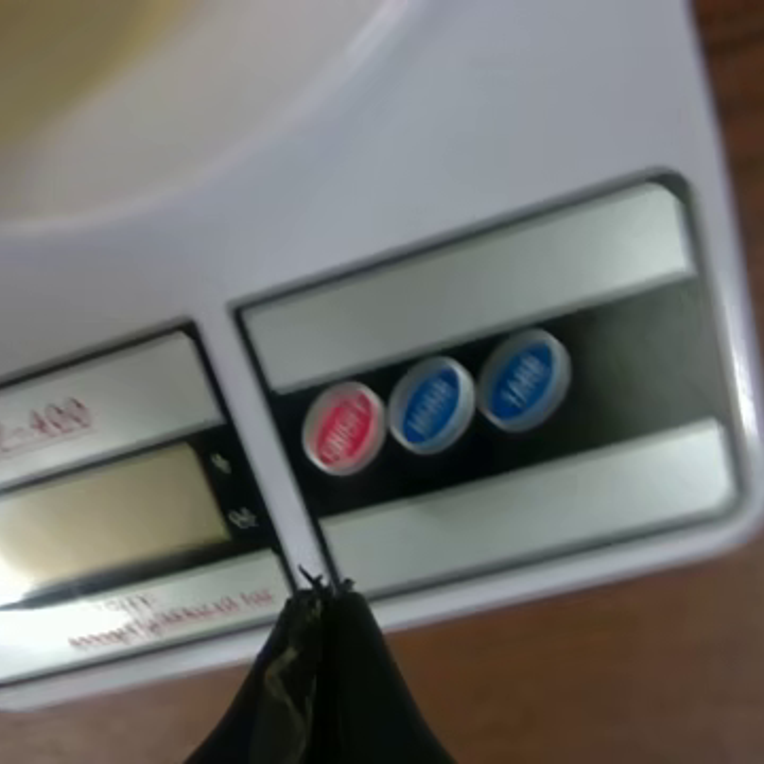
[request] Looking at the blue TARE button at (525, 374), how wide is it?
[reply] ~1.6 centimetres.
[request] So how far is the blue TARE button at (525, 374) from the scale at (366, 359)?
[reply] ~2.4 centimetres.
